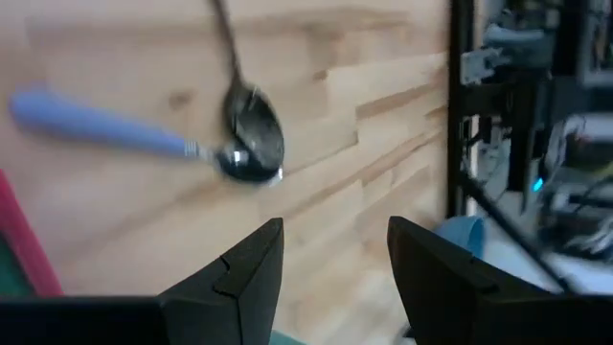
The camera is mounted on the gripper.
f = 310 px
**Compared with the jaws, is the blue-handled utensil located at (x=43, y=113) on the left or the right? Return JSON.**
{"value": "left"}

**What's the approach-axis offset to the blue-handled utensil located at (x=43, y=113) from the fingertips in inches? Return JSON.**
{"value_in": 2.3}

